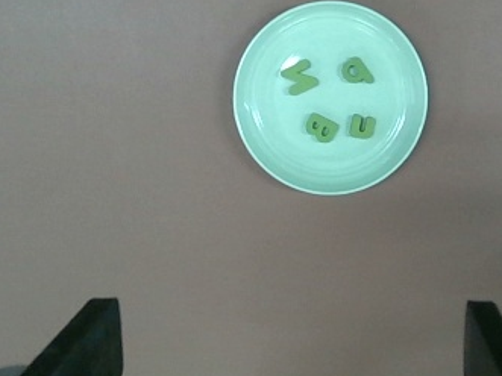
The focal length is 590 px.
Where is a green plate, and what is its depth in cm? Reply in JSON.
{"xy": [329, 84], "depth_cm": 62.3}
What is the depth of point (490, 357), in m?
0.12
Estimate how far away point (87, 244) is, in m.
0.63
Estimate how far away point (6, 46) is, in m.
0.61
